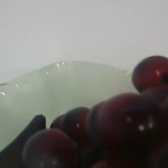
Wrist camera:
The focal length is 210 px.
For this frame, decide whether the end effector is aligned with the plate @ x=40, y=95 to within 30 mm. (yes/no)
No
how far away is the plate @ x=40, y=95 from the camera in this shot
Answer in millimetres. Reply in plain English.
The camera sees the plate @ x=40, y=95 at a depth of 223 mm.
